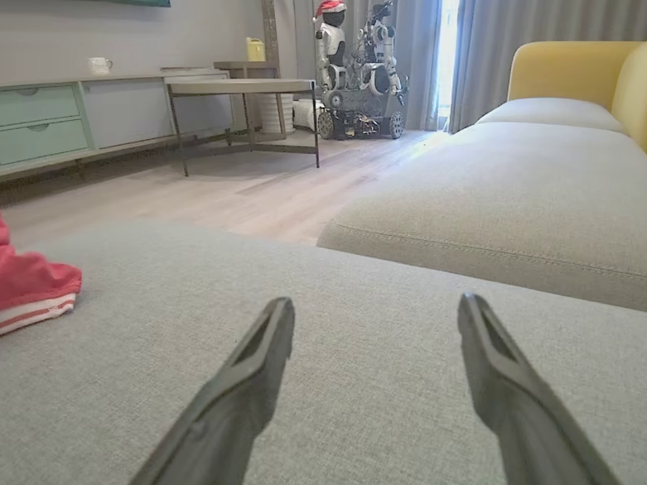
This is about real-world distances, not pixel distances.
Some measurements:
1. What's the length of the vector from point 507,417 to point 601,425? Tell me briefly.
Roughly 0.15 m.
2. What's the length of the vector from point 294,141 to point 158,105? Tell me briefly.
Roughly 1.03 m.
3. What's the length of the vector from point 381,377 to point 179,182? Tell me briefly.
Roughly 2.17 m.
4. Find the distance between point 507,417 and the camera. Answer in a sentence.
I'd estimate 0.07 m.
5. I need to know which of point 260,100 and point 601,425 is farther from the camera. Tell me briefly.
Farther: point 260,100
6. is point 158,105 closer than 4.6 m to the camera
yes
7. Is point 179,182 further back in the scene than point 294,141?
no
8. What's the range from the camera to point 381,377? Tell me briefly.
Depth: 0.22 m.
